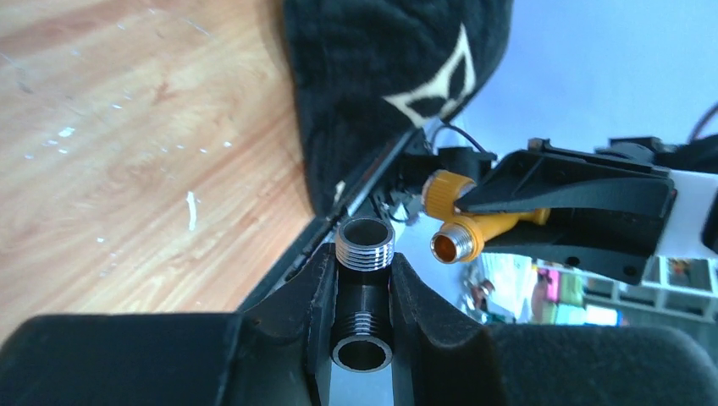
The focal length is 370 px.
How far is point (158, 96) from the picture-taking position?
29.3 cm

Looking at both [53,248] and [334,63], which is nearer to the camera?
[53,248]

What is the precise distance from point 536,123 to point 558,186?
584mm

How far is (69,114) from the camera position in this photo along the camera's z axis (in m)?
0.246

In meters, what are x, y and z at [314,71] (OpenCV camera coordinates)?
(-0.053, -0.142, 0.383)

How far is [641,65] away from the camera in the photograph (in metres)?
0.604

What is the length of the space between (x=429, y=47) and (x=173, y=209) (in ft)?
0.912

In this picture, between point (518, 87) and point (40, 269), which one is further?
point (518, 87)

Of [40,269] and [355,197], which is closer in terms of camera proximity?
[40,269]

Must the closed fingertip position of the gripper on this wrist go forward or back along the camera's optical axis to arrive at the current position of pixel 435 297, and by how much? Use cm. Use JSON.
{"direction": "back", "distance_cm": 5.8}

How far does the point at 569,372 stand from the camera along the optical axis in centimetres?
3.1

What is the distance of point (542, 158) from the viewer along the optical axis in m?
0.254

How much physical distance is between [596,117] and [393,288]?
0.757 m

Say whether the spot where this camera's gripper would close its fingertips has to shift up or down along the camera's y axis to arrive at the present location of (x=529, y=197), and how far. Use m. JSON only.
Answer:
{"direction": "up", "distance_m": 0.024}

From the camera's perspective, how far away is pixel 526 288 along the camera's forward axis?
1.058 metres

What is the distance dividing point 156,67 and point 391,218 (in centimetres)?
40.1

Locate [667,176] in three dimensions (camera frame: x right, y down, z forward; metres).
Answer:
(0.184, -0.019, 0.220)

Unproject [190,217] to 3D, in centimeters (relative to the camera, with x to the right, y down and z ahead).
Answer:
(-15.6, 1.0, 32.3)

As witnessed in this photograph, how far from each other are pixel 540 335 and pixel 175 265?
338mm

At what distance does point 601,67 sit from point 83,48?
28.93 inches

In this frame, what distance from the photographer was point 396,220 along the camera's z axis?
2.026 feet

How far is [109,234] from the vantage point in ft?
0.890

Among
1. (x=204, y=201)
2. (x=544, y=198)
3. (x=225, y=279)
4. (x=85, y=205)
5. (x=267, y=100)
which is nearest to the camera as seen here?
(x=544, y=198)

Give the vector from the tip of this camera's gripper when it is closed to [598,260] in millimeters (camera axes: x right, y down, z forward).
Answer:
(152, 16, 86)

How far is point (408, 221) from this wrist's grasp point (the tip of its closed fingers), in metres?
0.510

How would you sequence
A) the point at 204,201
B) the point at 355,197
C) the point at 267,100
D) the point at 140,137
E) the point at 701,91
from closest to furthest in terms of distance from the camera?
the point at 140,137 < the point at 204,201 < the point at 267,100 < the point at 355,197 < the point at 701,91

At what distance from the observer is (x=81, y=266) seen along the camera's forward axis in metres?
0.258
